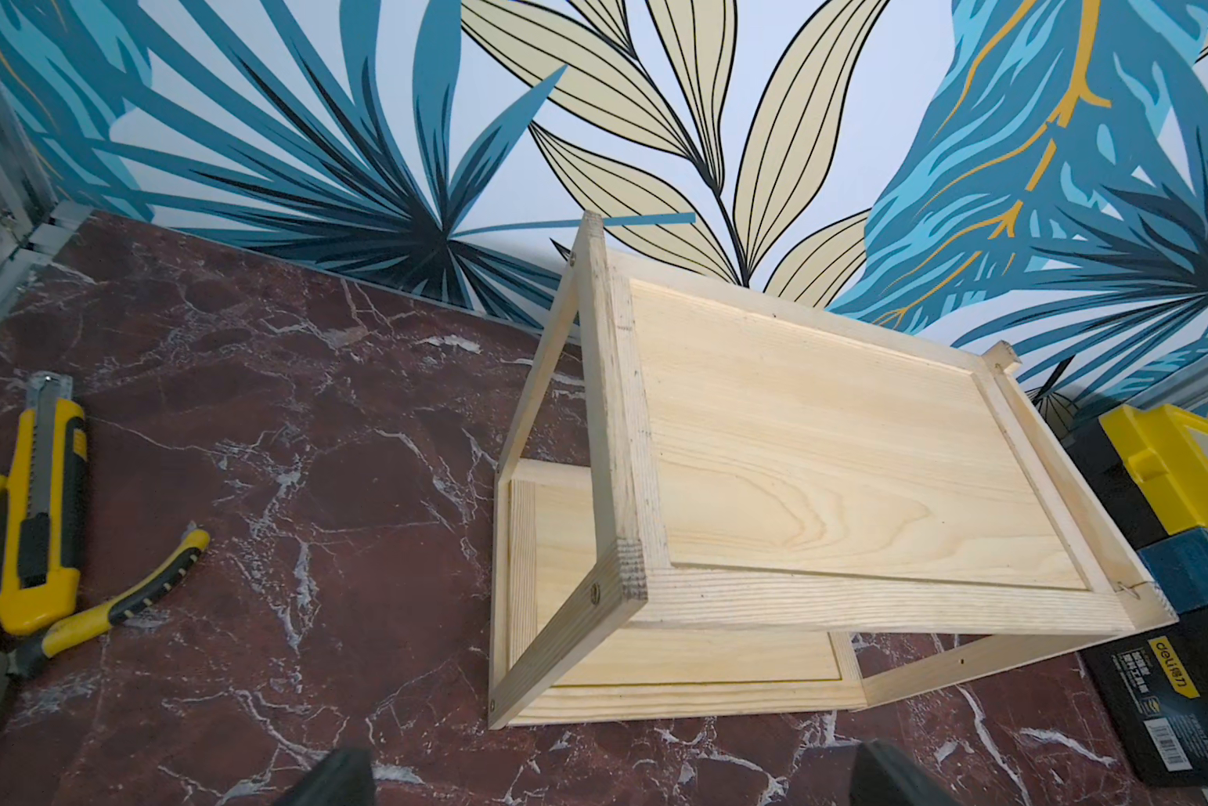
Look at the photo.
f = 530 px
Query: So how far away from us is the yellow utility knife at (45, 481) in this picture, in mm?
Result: 300mm from the camera.
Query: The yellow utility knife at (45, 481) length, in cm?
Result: I'd say 15.7cm.
